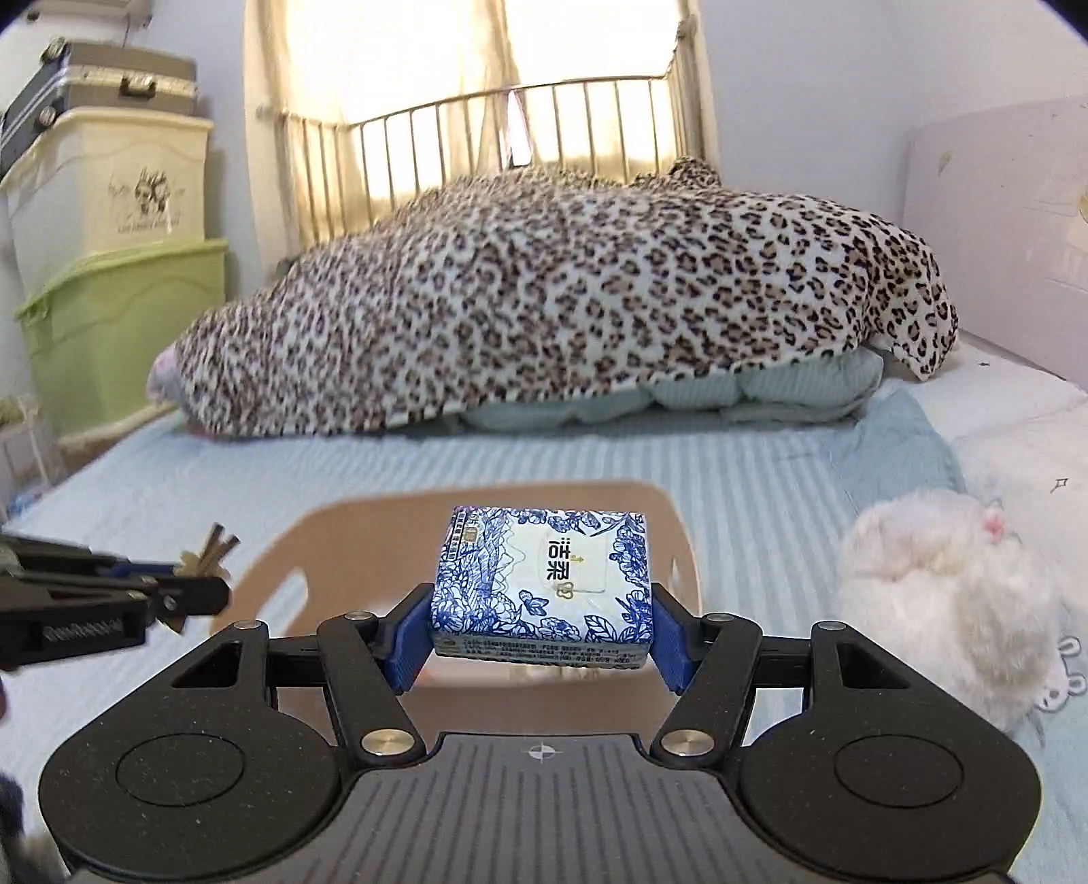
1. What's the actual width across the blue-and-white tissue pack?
approx. 2.0 inches
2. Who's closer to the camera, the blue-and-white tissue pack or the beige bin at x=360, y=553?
the blue-and-white tissue pack
